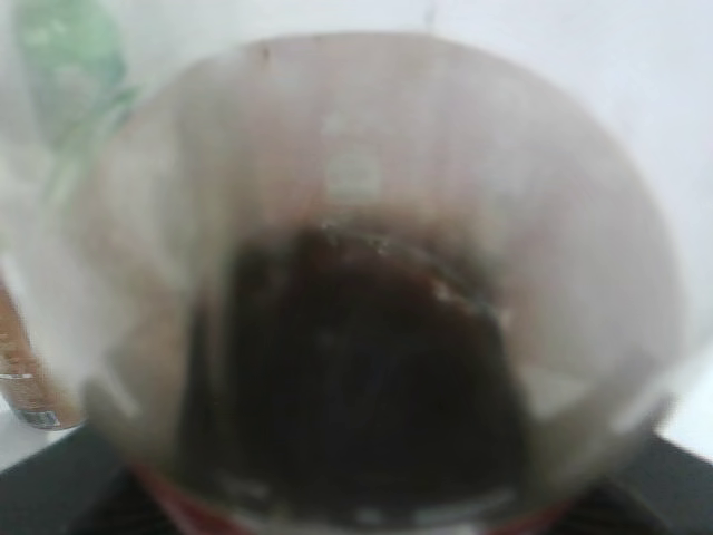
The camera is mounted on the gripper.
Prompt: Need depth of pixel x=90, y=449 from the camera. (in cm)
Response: About 7 centimeters from the camera.

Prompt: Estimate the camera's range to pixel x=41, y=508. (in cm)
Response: The camera is 6 centimeters from pixel x=41, y=508.

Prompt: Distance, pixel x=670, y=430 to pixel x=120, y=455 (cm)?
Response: Best guess: 31 centimeters.

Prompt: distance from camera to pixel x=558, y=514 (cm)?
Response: Estimated at 8 centimeters.

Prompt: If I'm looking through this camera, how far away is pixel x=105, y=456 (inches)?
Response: Somewhere near 3 inches.

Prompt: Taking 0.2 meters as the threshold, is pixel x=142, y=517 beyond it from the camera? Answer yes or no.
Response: no

